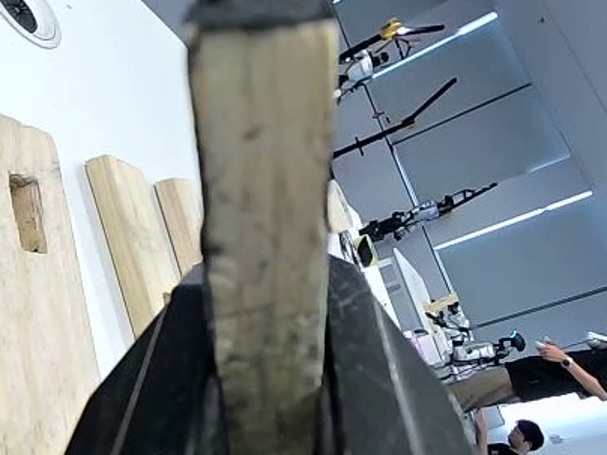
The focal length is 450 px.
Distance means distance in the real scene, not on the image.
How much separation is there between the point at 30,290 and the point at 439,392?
0.596ft

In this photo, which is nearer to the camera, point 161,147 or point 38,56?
point 38,56

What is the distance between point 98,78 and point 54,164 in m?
0.148

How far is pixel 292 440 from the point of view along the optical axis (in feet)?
0.209

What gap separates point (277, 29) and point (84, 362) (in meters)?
0.198

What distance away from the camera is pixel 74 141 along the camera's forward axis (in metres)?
0.291

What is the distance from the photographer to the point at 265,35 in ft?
0.134

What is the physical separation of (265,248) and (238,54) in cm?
2.1

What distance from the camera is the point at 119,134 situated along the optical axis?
0.344 meters

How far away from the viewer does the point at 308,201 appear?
0.164 ft

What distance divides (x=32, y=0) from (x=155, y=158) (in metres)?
0.135

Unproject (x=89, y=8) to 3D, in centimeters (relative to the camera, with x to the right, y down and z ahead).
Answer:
(-17.7, -18.1, 37.6)

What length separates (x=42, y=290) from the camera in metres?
0.190

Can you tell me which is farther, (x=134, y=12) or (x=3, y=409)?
(x=134, y=12)

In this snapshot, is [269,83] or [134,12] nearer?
[269,83]

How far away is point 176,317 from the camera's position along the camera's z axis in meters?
0.069

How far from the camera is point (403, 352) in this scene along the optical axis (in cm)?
6.5

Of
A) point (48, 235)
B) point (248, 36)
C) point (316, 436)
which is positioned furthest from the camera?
point (48, 235)

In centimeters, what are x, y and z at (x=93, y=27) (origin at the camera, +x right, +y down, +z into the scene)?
(-17.0, -16.2, 36.9)

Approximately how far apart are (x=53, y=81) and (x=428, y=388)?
12.50 inches

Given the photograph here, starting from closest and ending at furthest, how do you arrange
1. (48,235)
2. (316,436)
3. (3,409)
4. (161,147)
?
(316,436) < (3,409) < (48,235) < (161,147)

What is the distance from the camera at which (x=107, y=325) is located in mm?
255

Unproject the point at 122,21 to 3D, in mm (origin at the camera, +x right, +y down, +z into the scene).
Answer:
(-168, -190, 421)
